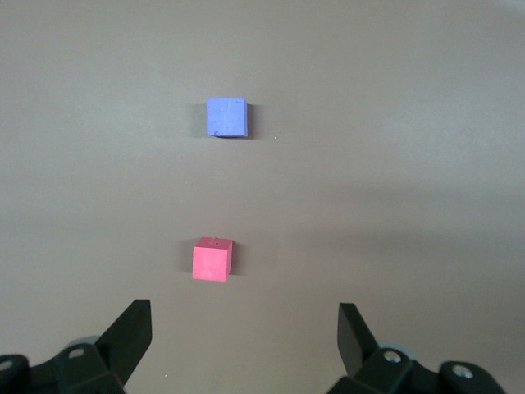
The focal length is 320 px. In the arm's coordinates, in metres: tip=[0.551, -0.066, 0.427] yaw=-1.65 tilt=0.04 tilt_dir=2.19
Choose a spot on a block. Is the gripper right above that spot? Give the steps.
Block: pixel (226, 111)
Spot straight below the gripper: (267, 207)
Error right in the picture ~ -0.061 m
Error up in the picture ~ 0.167 m
Picture right, in the arm's axes = (cos(yaw), sin(yaw)) = (cos(-1.65), sin(-1.65)) = (-0.079, -0.997)
Picture up, in the arm's axes = (-sin(yaw), cos(yaw)) = (0.997, -0.079)
Move = error right * picture right + error up * picture up = -0.061 * (-0.079, -0.997) + 0.167 * (0.997, -0.079) = (0.171, 0.048) m
Target = tip + move = (0.551, -0.066) + (0.171, 0.048) = (0.722, -0.018) m
Length of the move = sqrt(0.171**2 + 0.048**2) = 0.178 m
Lined up (within 0.02 m)? 0.178 >= 0.02, so no
